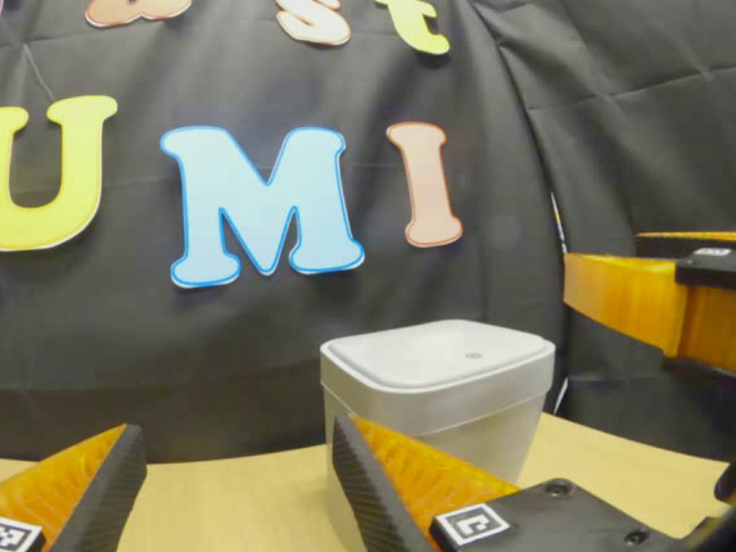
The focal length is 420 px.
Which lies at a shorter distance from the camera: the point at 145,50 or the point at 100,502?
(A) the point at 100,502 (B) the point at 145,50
A
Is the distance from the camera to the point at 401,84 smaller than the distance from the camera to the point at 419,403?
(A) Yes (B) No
B
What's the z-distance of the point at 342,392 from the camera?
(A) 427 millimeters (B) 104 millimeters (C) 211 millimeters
A
